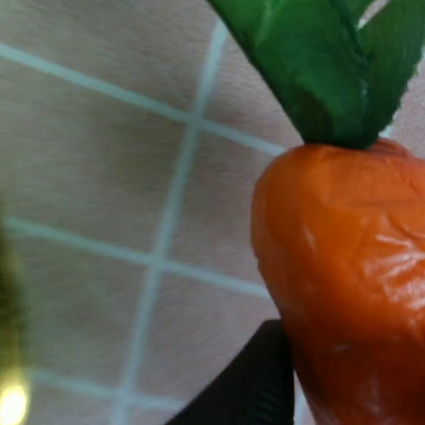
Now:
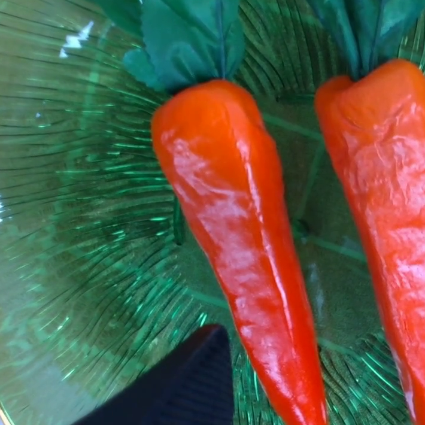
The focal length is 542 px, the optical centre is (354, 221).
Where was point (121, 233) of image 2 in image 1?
out of view
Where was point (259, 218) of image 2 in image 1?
out of view
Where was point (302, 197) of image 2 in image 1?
out of view
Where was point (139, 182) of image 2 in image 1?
out of view
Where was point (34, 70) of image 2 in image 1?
out of view
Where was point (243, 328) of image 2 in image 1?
out of view
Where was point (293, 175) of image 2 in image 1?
out of view
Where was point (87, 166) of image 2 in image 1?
out of view
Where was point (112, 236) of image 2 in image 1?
out of view
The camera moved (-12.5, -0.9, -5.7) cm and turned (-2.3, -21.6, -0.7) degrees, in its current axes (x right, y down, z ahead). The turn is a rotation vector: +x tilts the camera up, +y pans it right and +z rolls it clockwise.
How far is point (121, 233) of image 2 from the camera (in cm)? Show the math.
Match in image 1: out of view, so can't triangulate
Estimated depth ≈ 22.7 cm
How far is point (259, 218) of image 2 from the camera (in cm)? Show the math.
Match in image 1: out of view, so can't triangulate
Estimated depth ≈ 18.1 cm
